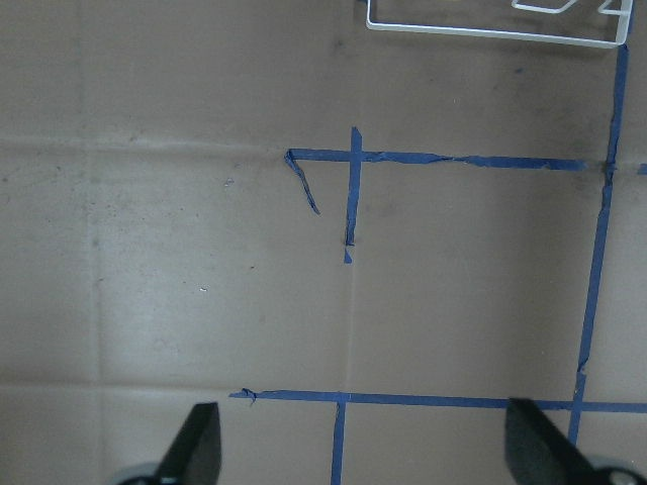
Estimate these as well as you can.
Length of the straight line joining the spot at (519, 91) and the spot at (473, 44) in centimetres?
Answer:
Roughly 5.9 cm
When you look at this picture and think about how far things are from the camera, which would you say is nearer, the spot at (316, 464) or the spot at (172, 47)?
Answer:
The spot at (172, 47)
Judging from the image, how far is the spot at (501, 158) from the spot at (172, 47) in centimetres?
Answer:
Roughly 31.8 cm
